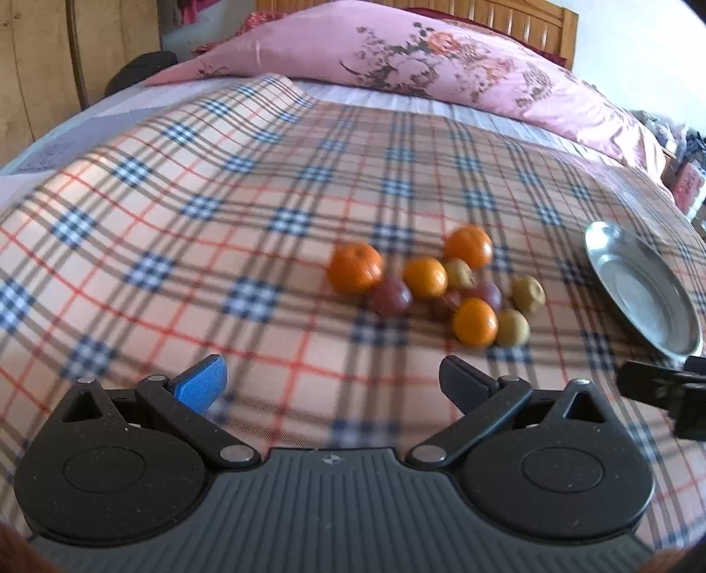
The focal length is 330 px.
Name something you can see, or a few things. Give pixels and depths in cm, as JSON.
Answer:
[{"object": "plaid cloth", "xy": [177, 229], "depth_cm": 29.2}]

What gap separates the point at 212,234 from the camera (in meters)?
0.29

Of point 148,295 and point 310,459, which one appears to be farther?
point 148,295

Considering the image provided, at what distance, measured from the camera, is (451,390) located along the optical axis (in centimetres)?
12.0

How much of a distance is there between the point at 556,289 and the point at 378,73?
0.67 m

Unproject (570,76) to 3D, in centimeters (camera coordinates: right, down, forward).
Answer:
(94.7, -82.0, 87.8)

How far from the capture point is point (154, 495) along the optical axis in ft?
0.14

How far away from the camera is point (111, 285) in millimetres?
233

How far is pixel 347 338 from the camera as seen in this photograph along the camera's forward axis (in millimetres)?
227

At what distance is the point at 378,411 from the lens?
0.597ft

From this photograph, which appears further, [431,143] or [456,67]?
[456,67]

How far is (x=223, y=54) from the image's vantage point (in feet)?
2.31

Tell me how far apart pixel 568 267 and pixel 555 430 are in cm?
30.3

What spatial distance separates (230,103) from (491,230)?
0.43 m

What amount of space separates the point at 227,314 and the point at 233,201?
0.15m

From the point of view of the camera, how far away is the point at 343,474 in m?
0.05

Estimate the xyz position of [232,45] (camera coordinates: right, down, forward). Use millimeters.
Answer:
(-283, -634, 693)

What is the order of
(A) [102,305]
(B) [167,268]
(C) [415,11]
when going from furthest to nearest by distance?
(C) [415,11] → (B) [167,268] → (A) [102,305]
